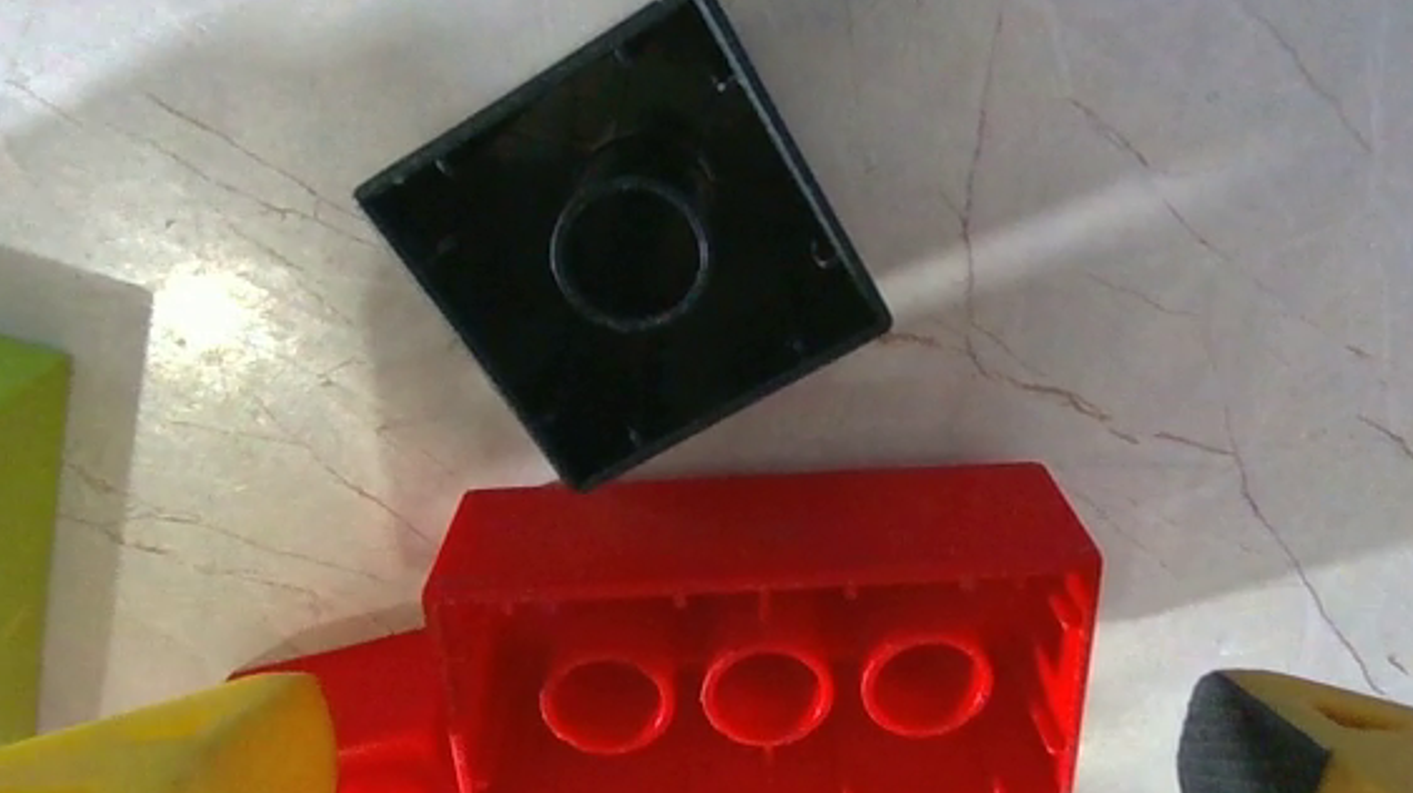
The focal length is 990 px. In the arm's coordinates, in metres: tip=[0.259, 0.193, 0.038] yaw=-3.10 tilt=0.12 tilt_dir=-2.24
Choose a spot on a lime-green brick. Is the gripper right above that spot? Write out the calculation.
Lime-green brick: pixel (8, 380)
Going straight down, the gripper lands at: (756, 682)
Error right in the image ≈ -0.074 m
Error up in the image ≈ 0.030 m
Image right, in the arm's axes = (cos(yaw), sin(yaw)) = (cos(-3.10), sin(-3.10)) = (-0.999, -0.042)
Image up, in the arm's axes = (-sin(yaw), cos(yaw)) = (0.042, -0.999)
Move = error right * image right + error up * image up = -0.074 * (-0.999, -0.042) + 0.030 * (0.042, -0.999) = (0.075, -0.027) m
Goal = tip + move = (0.259, 0.193) + (0.075, -0.027) = (0.334, 0.166) m
Distance to move = sqrt(0.075^2 + (-0.027)^2) = 0.080 m
Lined up (within 0.02 m)? 0.080 >= 0.02, so no
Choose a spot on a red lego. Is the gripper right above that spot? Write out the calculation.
Red lego: pixel (839, 643)
Going straight down, the gripper lands at: (756, 682)
Error right in the image ≈ 0.009 m
Error up in the image ≈ 0.004 m
Image right, in the arm's axes = (cos(yaw), sin(yaw)) = (cos(-3.10), sin(-3.10)) = (-0.999, -0.042)
Image up, in the arm's axes = (-sin(yaw), cos(yaw)) = (0.042, -0.999)
Move = error right * image right + error up * image up = 0.009 * (-0.999, -0.042) + 0.004 * (0.042, -0.999) = (-0.009, -0.004) m
Goal = tip + move = (0.259, 0.193) + (-0.009, -0.004) = (0.250, 0.189) m
Distance to move = sqrt((-0.009)^2 + (-0.004)^2) = 0.010 m
Lined up (within 0.02 m)? 0.010 < 0.02, so yes
